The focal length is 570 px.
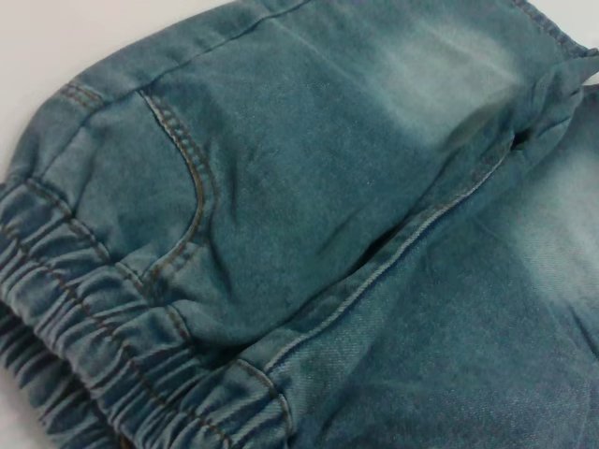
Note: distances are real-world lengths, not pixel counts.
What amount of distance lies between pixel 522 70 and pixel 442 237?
0.21 meters

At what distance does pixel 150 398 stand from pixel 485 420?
0.15m

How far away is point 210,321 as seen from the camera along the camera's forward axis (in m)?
0.23

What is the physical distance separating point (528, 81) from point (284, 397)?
0.34 metres

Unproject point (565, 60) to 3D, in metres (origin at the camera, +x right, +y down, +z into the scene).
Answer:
(0.227, -0.139, 0.481)

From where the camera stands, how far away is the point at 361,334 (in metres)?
0.25

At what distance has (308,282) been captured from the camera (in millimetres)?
266

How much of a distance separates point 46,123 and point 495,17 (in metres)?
0.38

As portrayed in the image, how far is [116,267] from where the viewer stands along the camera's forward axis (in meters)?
0.23

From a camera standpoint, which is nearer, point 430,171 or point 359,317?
point 359,317

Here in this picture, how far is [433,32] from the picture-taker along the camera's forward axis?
432 mm

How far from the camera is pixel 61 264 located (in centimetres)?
22.5

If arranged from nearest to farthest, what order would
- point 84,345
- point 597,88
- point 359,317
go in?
point 84,345 → point 359,317 → point 597,88

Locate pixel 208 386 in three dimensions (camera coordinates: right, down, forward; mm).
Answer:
(-33, 61, 219)

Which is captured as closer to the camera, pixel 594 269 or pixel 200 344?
pixel 200 344

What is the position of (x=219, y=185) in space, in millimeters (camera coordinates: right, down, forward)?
(-37, -20, 284)

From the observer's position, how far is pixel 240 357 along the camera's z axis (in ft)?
0.75

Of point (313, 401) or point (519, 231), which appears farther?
point (519, 231)

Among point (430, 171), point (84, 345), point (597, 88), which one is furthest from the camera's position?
point (597, 88)

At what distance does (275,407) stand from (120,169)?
12.8 centimetres

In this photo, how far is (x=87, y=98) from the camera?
10.82 inches

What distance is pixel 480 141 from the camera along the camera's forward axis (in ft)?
1.10

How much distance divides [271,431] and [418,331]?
0.334 feet
